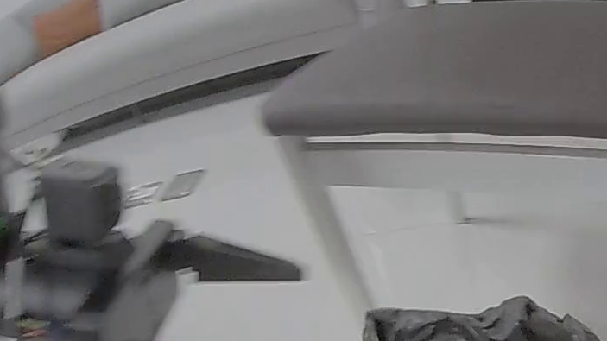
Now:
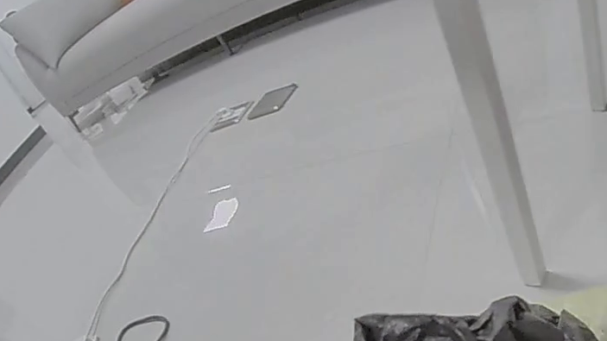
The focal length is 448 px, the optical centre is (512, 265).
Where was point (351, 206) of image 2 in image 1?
[253, 300]
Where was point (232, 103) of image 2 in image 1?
[144, 181]
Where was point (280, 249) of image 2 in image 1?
[192, 336]
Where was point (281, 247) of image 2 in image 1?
[193, 334]
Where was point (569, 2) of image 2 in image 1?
hidden
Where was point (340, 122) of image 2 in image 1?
[244, 215]
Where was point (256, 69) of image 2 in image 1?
[168, 143]
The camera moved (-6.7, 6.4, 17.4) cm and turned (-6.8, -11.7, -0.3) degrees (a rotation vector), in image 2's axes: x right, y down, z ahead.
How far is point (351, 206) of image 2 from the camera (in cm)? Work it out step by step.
In image 1: (253, 300)
Lens distortion: too large to triangulate
Estimated depth ≈ 71.6 cm
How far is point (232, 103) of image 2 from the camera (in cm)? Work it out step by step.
In image 1: (144, 181)
Lens distortion: too large to triangulate
Estimated depth ≈ 123.8 cm
